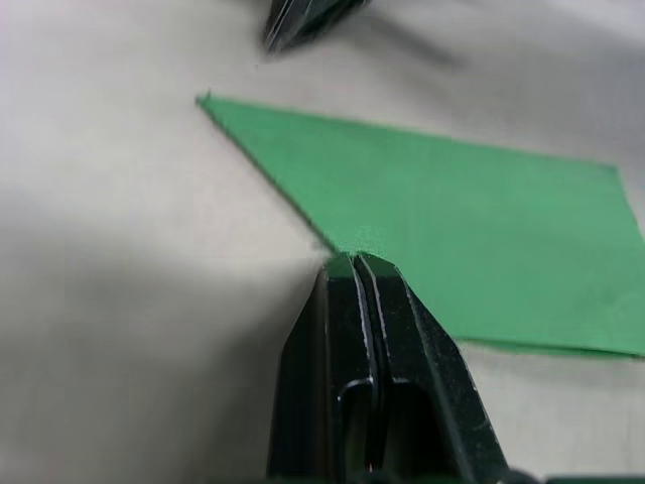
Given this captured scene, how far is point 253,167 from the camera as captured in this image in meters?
0.11

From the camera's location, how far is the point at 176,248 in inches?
3.78

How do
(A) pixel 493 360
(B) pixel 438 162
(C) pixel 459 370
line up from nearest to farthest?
(C) pixel 459 370 < (A) pixel 493 360 < (B) pixel 438 162

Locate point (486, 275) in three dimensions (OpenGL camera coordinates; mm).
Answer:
(42, -9, -103)

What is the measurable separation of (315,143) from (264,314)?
0.06 meters

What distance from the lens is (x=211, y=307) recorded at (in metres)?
0.09

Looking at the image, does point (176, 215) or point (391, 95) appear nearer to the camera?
point (176, 215)

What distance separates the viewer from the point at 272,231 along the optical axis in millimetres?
104

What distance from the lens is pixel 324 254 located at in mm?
102

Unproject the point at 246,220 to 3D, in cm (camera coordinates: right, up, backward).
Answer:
(-2.0, 0.5, -10.4)

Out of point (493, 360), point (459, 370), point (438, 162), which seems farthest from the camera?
point (438, 162)

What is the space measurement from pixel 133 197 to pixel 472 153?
10.4 cm

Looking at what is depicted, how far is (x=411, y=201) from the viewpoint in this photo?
0.11m

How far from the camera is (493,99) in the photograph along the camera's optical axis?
15.0 centimetres

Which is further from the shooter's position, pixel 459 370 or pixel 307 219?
pixel 307 219

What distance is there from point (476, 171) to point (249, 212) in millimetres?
74

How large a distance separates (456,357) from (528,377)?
0.04 metres

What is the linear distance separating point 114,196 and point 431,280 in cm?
8.2

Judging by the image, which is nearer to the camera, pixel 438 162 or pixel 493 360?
pixel 493 360

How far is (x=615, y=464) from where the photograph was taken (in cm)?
8.8

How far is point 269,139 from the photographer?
0.12 m

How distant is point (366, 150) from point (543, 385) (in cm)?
7.9

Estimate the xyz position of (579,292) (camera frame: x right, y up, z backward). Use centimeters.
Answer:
(7.0, -1.4, -10.7)
